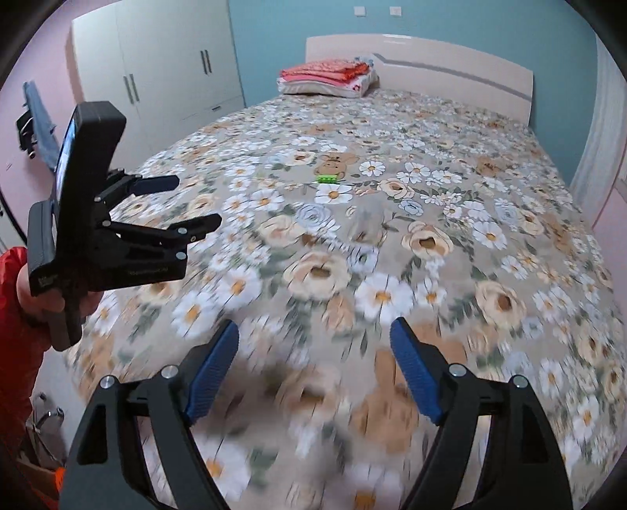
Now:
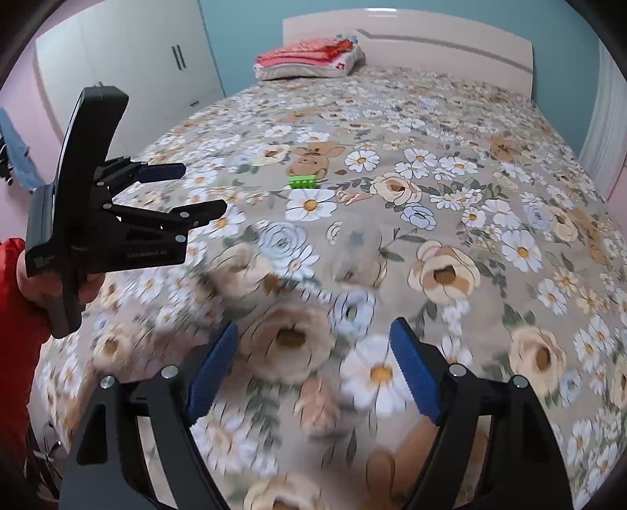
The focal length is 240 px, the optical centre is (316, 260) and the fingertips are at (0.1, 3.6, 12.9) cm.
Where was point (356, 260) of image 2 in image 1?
[366, 229]
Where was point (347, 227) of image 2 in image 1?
[360, 209]
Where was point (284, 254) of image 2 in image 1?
[315, 224]
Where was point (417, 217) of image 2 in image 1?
[409, 207]
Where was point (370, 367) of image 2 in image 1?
[375, 292]
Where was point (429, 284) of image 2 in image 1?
[415, 246]
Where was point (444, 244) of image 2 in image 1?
[427, 224]
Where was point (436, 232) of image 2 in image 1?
[423, 217]
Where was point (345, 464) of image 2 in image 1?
[359, 355]
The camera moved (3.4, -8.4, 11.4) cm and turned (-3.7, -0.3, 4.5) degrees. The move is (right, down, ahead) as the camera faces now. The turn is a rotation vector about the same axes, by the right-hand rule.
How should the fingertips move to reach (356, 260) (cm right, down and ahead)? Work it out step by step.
Same point in image 1: (366, 229)
Lens distortion: small
Without the rotation = (366, 229) rotated by (3.7, 0.3, -4.5) degrees = (365, 209)
Parallax in y = 209 - 260 = -51 px
Pixels from centre = 209 - 260 = -51 px
Depth = (focal length * move down - pixels from centre * move ahead) / parallax = (240 * (-8.4) - (-51) * 11.4) / (-51) = (-2016 - (-581.4)) / (-51) = -1434.6 / (-51) = 28.1 cm
Right of the camera = (x - centre x) * depth / focal length = (356 - 316) * 28.1 / 240 = 4.7 cm
Down from the camera = (y - centre y) * depth / focal length = (260 - 260) * 28.1 / 240 = 0.0 cm
From the fingertips = (right, down, depth) - fingertips = (4.7, 0.0, 28.1) - (0.1, 3.6, 12.9) = (4.6, -3.6, 15.2) cm
Would closing now pinch that exact spot? no
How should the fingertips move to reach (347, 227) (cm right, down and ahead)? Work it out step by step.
Same point in image 1: (360, 209)
Lens distortion: small
Without the rotation = (360, 209) rotated by (3.7, 0.3, -4.5) degrees = (357, 189)
Parallax in y = 189 - 227 = -38 px
Pixels from centre = 189 - 260 = -71 px
Depth = (focal length * move down - pixels from centre * move ahead) / parallax = (240 * (-8.4) - (-71) * 11.4) / (-38) = (-2016 - (-809.4)) / (-38) = -1206.6 / (-38) = 31.8 cm
Right of the camera = (x - centre x) * depth / focal length = (347 - 316) * 31.8 / 240 = 4.1 cm
Down from the camera = (y - centre y) * depth / focal length = (227 - 260) * 31.8 / 240 = -4.4 cm
From the fingertips = (right, down, depth) - fingertips = (4.1, -4.4, 31.8) - (0.1, 3.6, 12.9) = (4.0, -8.0, 18.9) cm
Would closing now pinch that exact spot? no
